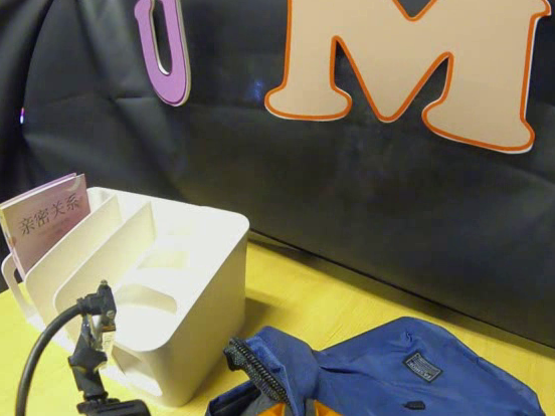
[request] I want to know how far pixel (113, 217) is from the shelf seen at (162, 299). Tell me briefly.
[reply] Close to 9.9 inches.
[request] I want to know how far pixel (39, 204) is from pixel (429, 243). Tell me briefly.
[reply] Close to 24.6 inches.
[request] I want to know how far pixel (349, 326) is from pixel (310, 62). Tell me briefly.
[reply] Close to 17.8 inches.
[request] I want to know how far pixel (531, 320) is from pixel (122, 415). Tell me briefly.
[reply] Close to 23.9 inches.
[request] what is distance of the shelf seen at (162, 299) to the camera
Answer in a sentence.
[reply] The camera is 13.0 inches from the shelf seen at (162, 299).
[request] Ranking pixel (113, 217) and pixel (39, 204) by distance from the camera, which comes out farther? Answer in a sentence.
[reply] Pixel (113, 217) is deeper.
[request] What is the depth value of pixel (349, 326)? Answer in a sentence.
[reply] That's 18.7 inches.
